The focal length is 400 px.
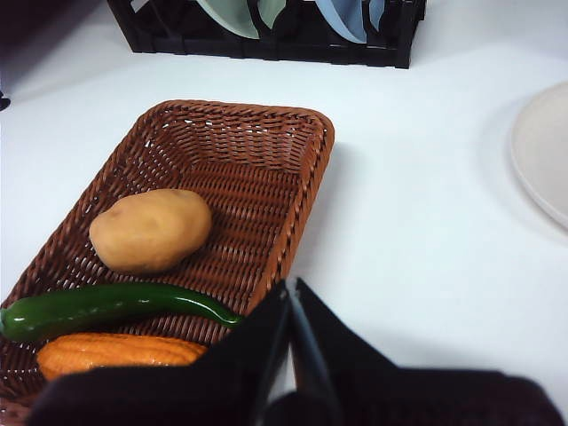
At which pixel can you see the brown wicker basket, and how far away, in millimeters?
(266,169), 396 millimeters

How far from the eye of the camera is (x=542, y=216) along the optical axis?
0.331 m

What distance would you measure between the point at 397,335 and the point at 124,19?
0.553 metres

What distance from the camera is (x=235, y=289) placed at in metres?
0.320

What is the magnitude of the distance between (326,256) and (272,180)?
95 mm

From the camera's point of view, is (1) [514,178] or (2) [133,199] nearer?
(2) [133,199]

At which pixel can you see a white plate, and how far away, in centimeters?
(542, 150), 36.5 centimeters

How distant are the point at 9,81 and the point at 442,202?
657mm

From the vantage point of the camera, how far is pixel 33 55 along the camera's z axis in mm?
660

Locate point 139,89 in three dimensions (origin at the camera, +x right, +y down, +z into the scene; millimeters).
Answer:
(-205, -167, 546)

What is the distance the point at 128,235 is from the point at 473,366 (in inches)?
10.19

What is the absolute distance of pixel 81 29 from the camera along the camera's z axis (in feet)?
2.257

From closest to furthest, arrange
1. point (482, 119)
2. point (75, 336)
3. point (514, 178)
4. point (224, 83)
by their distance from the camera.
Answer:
point (75, 336), point (514, 178), point (482, 119), point (224, 83)

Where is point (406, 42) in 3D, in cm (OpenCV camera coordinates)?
(13.1, -19.4, 46.0)

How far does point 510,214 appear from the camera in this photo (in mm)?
338

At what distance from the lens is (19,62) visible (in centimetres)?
65.1

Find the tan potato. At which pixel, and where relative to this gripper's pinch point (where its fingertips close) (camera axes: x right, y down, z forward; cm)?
(151, 230), offset (-10.3, -1.2, 16.3)

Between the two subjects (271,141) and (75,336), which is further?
(271,141)

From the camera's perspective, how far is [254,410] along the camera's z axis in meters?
0.071

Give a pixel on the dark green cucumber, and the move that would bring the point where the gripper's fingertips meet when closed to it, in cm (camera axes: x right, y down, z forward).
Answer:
[106, 305], offset (-13.0, 4.0, 14.8)

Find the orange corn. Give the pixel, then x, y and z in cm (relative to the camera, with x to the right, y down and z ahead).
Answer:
(116,352), at (-10.8, 8.8, 25.0)

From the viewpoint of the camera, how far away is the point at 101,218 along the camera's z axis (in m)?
0.303
